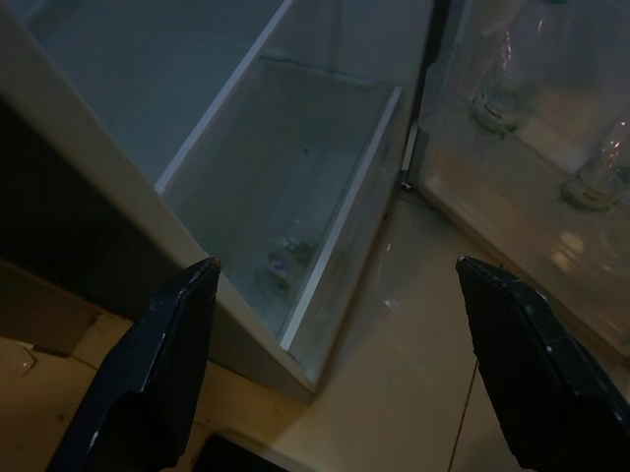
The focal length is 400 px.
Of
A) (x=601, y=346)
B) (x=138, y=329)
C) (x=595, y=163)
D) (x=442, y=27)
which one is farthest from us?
(x=601, y=346)

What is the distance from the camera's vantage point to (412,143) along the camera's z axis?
31.68 inches

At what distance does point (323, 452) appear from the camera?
71.9 centimetres

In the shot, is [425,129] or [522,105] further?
[425,129]

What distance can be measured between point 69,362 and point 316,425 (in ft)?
1.790

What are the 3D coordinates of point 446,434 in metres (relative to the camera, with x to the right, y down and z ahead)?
(0.242, 0.362, 0.714)

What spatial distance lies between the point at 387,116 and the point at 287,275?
329mm

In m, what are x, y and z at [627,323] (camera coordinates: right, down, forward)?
(0.503, 0.138, 0.624)

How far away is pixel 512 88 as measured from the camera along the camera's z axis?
439 millimetres

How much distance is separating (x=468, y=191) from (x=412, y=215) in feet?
0.489

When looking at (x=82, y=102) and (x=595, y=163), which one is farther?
(x=595, y=163)

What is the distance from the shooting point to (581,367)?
0.068 m

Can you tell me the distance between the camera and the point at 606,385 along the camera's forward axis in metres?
0.065

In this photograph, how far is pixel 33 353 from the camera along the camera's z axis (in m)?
0.847

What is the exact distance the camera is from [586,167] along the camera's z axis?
1.297 feet

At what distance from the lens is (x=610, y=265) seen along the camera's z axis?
1.425ft

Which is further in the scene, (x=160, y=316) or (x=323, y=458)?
(x=323, y=458)

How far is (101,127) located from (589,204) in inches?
18.10

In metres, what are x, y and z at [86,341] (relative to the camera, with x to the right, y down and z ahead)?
(-0.497, 0.228, 0.848)

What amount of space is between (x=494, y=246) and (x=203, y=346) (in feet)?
2.724

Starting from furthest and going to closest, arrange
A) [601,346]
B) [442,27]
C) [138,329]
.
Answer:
1. [601,346]
2. [442,27]
3. [138,329]

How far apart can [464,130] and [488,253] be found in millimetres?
404

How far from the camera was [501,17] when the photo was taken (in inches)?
16.75
